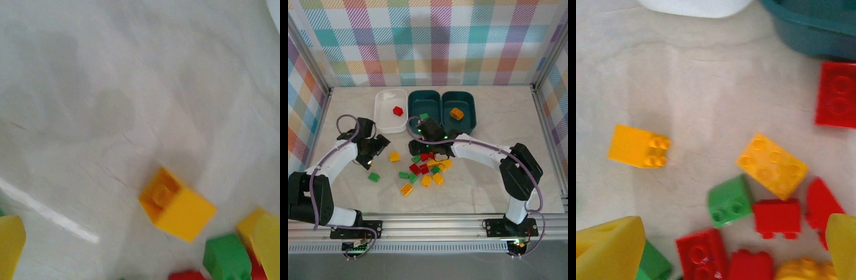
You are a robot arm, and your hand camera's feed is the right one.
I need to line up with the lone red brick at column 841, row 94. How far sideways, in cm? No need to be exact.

Right 8 cm.

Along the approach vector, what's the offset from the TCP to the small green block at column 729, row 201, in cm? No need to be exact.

6 cm.

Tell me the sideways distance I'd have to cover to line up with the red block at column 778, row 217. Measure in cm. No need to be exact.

Right 3 cm.

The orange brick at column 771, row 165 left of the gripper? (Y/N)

N.

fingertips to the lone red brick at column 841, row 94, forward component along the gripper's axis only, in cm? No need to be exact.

9 cm.

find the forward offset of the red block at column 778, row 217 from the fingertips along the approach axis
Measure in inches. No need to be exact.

2 in.

